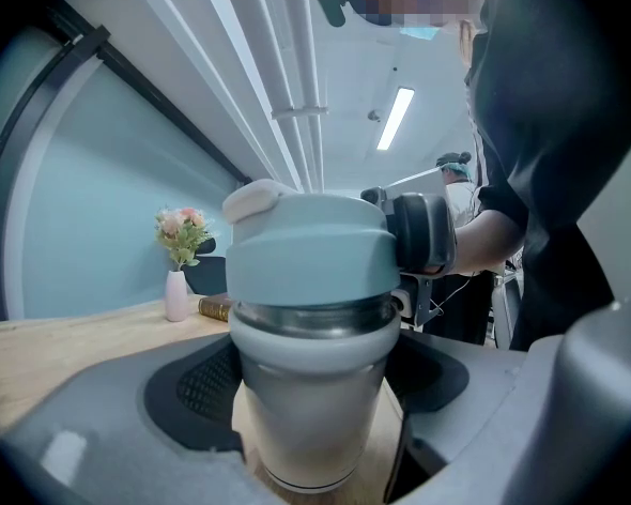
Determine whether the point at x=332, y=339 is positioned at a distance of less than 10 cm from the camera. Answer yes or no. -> yes
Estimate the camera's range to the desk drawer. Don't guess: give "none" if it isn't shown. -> none
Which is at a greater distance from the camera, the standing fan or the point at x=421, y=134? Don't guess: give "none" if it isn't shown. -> none
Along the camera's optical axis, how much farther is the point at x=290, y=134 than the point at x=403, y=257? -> Estimated 116.4 cm.
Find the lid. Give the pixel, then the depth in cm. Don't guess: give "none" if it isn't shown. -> x=313, y=251, 5.0 cm
